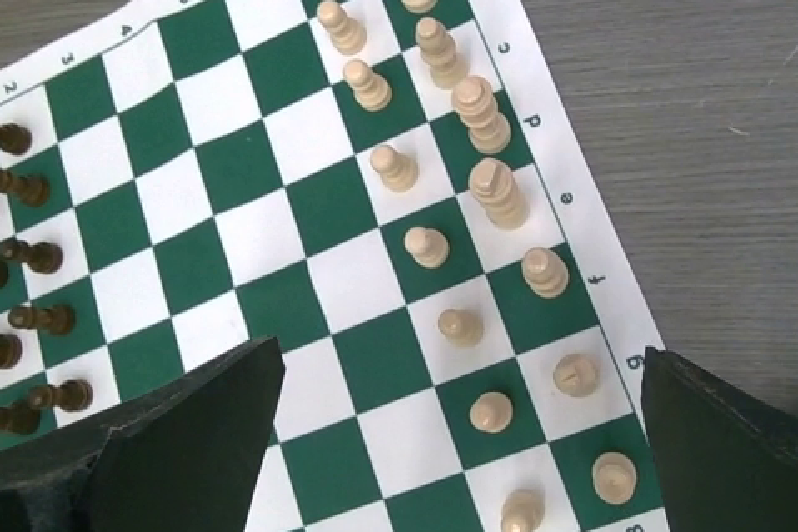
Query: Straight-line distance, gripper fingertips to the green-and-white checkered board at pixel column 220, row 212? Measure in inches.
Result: 8.0
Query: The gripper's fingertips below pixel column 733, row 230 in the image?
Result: yes
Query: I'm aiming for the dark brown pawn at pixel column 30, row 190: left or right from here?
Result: left
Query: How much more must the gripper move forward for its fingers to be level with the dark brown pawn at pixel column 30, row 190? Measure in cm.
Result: 16.3
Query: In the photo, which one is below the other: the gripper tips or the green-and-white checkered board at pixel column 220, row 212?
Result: the gripper tips
